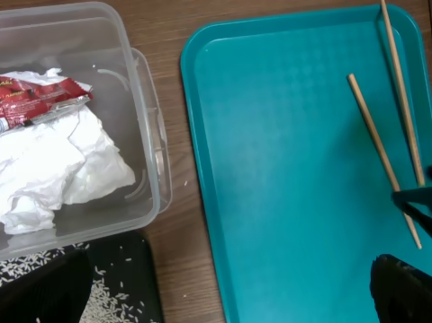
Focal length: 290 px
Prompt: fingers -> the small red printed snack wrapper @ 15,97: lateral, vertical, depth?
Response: Reaching the small red printed snack wrapper @ 15,97 means the fingers travel 21.3 cm to the left, 0.5 cm up and 21.1 cm forward.

